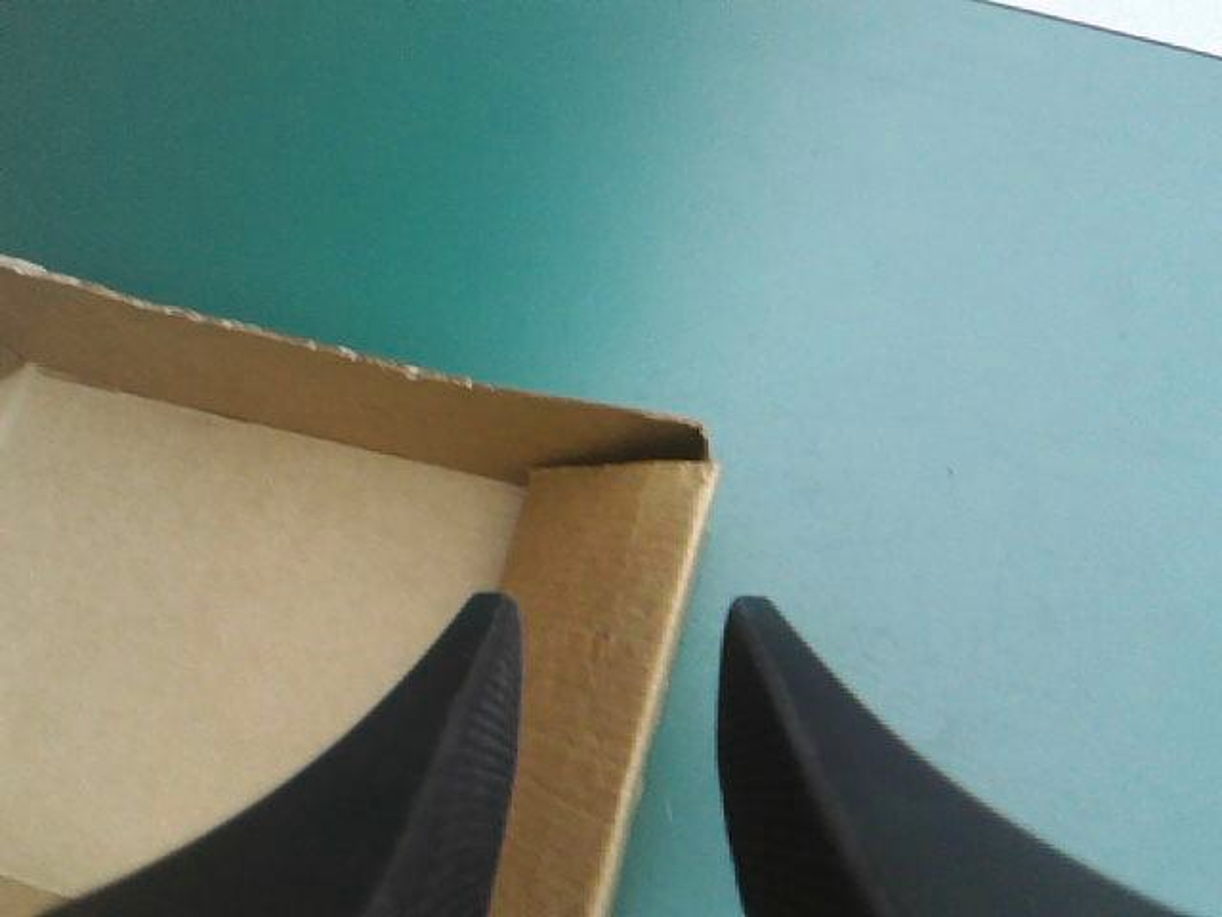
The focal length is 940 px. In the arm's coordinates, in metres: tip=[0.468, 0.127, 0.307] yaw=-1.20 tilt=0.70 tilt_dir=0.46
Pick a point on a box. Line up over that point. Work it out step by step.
Box: at (252, 516)
Going straight down, the gripper lands at: (642, 702)
Gap right in the picture ≈ -0.149 m
Gap up in the picture ≈ 0.069 m
Picture right, in the arm's axes = (cos(yaw), sin(yaw)) = (cos(-1.20), sin(-1.20)) = (0.362, -0.932)
Picture up, in the arm's axes = (-sin(yaw), cos(yaw)) = (0.932, 0.362)
Move = gap right × picture right + gap up × picture up = -0.149 × (0.362, -0.932) + 0.069 × (0.932, 0.362) = (0.010, 0.164) m
Goal = tip + move = (0.468, 0.127) + (0.010, 0.164) = (0.478, 0.291) m
Distance to move = √(0.010² + 0.164²) = 0.164 m
Lined up already (within 0.02 m)? 0.164 ≥ 0.02, so no
